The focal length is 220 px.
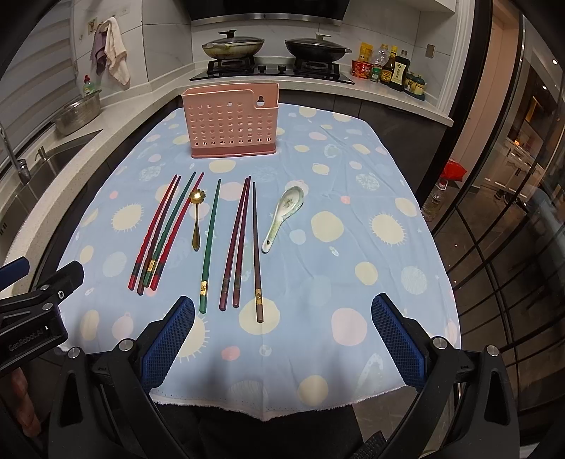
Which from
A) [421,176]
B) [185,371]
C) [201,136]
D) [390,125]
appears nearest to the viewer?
[185,371]

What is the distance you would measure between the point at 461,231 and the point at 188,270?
2.007m

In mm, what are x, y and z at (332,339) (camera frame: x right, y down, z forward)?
(55, 114, 222)

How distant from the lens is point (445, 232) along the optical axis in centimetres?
138.8

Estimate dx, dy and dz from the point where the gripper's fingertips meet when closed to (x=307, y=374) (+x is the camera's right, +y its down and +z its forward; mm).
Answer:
(24, 107, 68)

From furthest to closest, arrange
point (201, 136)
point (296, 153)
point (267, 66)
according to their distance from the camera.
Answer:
1. point (267, 66)
2. point (296, 153)
3. point (201, 136)

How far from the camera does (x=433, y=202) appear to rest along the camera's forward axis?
1.293 m

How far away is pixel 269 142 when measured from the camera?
425 millimetres

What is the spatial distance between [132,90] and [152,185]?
76.6cm

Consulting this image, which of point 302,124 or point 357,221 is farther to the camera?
point 302,124

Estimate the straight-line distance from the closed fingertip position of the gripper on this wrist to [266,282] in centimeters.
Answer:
13.6

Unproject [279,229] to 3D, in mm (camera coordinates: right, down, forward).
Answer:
(-6, -12, 314)

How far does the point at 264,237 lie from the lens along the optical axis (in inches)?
12.00

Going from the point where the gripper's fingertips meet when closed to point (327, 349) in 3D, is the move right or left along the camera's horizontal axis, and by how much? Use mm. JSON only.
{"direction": "right", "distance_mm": 47}

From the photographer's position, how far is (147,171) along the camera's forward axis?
0.385m

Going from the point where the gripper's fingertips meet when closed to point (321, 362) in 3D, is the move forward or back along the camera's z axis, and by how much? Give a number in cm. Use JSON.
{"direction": "forward", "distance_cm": 7.7}

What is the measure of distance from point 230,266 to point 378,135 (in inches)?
38.15

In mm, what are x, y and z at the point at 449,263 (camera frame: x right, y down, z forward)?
(1167, 181, 1214)

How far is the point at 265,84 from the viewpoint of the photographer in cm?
36.3

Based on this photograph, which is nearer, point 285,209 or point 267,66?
point 285,209

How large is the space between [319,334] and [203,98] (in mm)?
416

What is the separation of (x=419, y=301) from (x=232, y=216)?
0.301 metres

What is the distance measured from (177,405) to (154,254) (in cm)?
20.4

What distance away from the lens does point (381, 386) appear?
0.610 feet

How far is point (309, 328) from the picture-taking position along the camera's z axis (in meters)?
0.229

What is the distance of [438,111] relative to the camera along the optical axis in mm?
781

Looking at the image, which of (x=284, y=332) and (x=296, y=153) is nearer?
(x=284, y=332)
